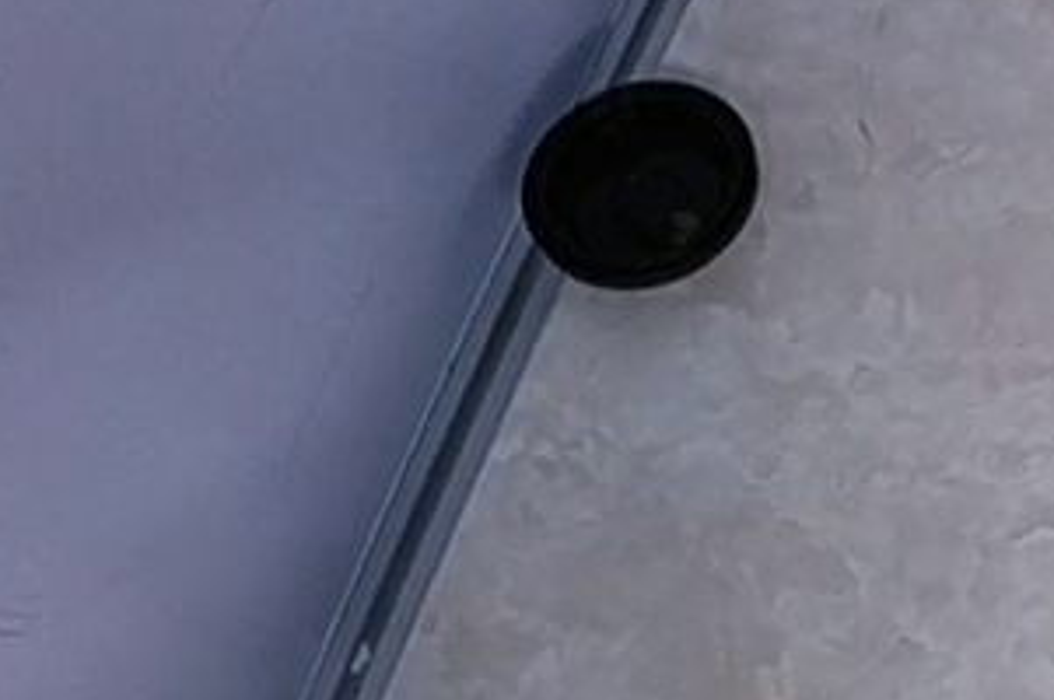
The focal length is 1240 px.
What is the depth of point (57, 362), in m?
0.28
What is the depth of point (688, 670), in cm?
40.2
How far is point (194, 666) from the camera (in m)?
0.37
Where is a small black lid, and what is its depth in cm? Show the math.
Position in the image: (642, 176)
Edge pixels: (523, 185), (754, 185)
Apparent size = 754 − 523 = 231 px
Actual size ≈ 8.8 cm
Distance from the camera = focal length × actual size ÷ apparent size = 1240 × 8.8 ÷ 231 = 47.2 cm
